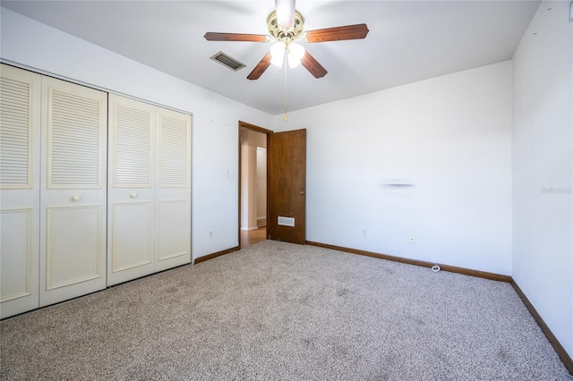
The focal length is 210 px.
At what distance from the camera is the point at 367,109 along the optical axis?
3.34 meters

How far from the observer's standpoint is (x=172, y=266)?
2822 millimetres

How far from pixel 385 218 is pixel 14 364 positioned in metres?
3.70

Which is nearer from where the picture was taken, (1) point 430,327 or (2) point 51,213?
(1) point 430,327

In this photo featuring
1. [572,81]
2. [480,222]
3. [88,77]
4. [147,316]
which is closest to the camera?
[572,81]

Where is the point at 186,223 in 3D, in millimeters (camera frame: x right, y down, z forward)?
(-1392, 456, 2992)

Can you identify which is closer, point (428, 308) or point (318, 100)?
point (428, 308)

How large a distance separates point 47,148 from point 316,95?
322 centimetres

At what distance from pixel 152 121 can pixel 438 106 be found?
12.0 feet

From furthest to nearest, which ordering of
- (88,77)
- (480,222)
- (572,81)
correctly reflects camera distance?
(480,222), (88,77), (572,81)

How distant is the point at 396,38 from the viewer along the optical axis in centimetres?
205

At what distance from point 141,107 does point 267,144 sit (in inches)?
89.9

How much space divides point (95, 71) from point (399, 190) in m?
3.88

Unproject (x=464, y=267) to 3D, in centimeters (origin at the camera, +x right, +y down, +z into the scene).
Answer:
(220, 96, 266)

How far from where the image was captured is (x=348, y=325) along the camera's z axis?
1.66 m

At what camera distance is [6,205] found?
175 cm

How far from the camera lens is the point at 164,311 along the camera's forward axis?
184cm

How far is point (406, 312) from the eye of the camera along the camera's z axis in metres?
1.84

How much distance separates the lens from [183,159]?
295 centimetres

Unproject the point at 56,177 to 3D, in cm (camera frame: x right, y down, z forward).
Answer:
(-212, -12, 198)

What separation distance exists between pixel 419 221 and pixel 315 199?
64.3 inches

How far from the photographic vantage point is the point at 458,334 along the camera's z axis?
1.56 metres

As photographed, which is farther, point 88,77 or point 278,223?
point 278,223
